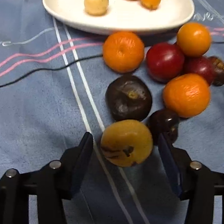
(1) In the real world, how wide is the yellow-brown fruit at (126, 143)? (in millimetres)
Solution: 40
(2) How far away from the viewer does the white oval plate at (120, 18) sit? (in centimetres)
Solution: 21.2
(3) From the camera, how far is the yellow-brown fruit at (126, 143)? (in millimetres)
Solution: 108
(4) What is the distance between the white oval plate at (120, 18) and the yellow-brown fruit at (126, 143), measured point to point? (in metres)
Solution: 0.181
